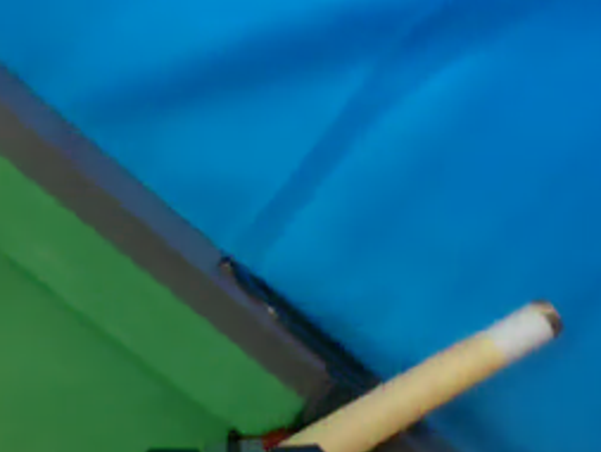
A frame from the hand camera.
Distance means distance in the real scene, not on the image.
- direct distance the spot at 160,101–the spot at 502,308: 14.5 cm
- range to the spot at 34,27: 33.0 cm
- the spot at 450,450 depth (from camera): 33.4 cm
- further back: the spot at 51,436 or the spot at 502,308: the spot at 502,308
- depth of the spot at 367,201: 37.1 cm
- the spot at 454,134 distance to camera: 37.3 cm
